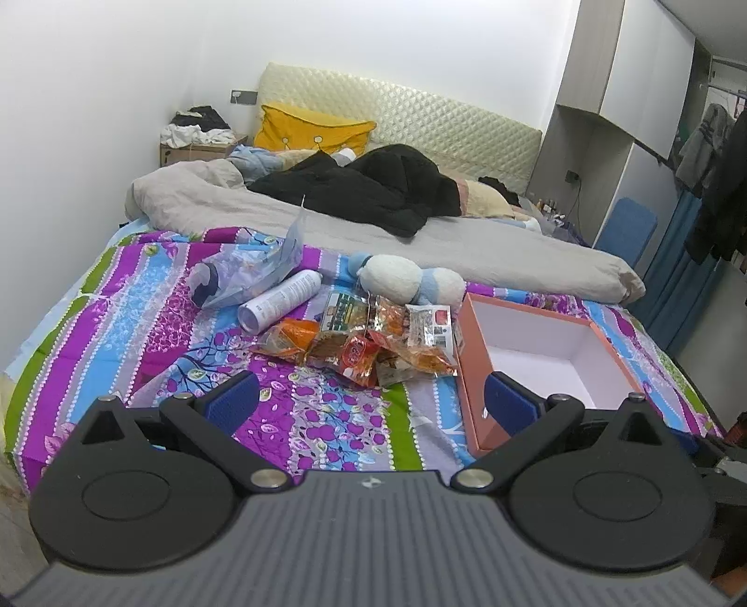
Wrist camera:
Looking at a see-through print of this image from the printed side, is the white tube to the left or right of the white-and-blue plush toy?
left

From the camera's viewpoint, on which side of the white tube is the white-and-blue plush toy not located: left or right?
left

